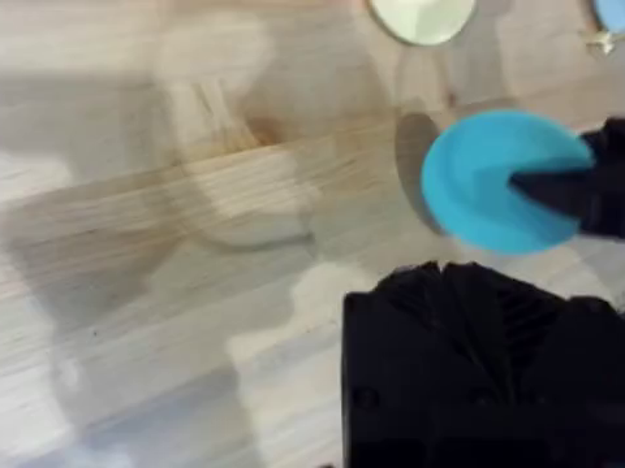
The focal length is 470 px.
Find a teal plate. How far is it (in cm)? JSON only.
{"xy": [492, 176], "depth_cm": 31.8}
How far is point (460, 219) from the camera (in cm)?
33.7
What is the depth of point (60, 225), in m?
0.259
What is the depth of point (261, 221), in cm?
32.0
